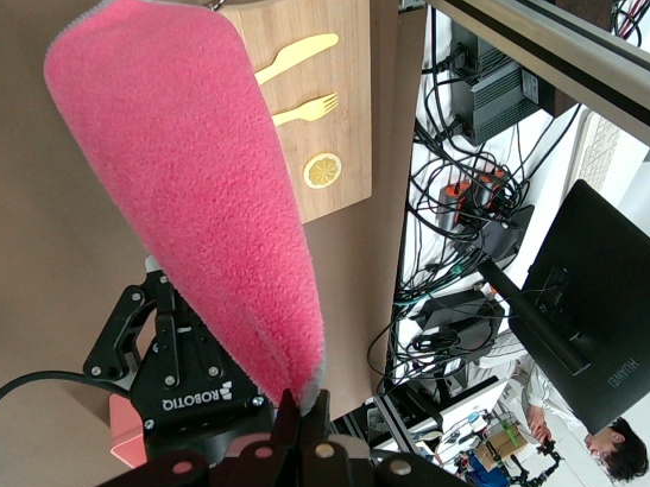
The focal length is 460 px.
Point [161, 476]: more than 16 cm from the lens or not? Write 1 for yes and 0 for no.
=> 0
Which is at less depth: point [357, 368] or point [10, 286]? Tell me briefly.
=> Pretty sure it's point [10, 286].
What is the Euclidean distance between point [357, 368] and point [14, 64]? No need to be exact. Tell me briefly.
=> The distance is about 91 cm.
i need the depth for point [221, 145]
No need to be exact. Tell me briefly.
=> That's 17 cm.
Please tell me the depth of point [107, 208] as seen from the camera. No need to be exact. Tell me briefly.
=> Maybe 55 cm.
